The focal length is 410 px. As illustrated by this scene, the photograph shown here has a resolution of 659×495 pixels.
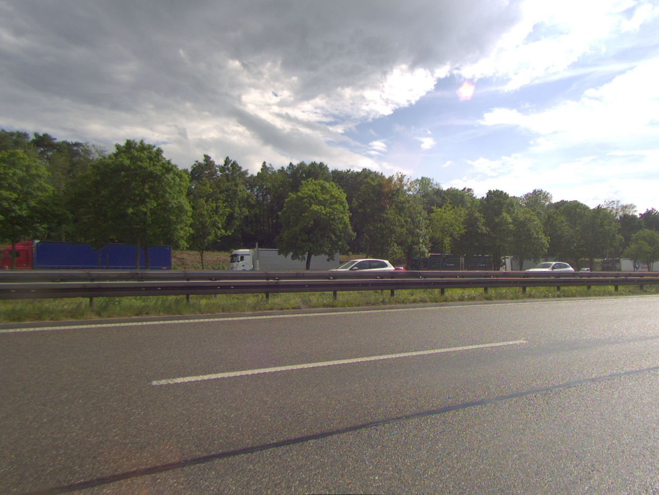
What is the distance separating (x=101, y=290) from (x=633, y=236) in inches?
3624

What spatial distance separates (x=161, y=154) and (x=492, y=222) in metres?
42.9

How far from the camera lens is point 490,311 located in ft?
32.9

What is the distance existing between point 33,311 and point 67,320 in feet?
2.05

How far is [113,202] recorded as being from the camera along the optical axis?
32.7m

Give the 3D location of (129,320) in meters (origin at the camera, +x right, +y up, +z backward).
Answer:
(-4.34, -1.52, -8.95)

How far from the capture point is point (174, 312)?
9.25 m

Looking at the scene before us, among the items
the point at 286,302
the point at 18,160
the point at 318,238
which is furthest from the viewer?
the point at 318,238

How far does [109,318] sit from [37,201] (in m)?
28.5

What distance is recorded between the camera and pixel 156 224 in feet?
120

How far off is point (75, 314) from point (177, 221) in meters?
27.7

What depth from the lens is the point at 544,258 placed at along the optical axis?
2564 inches

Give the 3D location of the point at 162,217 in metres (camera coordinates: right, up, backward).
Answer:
(-13.92, 2.39, -34.48)

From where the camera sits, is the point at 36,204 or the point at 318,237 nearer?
the point at 36,204

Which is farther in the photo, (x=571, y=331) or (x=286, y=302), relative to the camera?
(x=286, y=302)

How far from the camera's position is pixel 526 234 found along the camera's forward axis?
54929mm

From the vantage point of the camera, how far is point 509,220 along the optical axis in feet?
186

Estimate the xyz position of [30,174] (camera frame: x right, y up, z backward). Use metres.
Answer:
(-21.87, 5.10, -30.44)

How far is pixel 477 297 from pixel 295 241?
29.0 meters

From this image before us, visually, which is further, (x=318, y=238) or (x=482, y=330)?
(x=318, y=238)

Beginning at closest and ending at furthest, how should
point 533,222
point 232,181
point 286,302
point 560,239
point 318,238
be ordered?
point 286,302 < point 318,238 < point 533,222 < point 560,239 < point 232,181

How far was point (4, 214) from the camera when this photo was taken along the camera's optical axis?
29.4 m

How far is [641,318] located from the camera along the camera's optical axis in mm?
9315
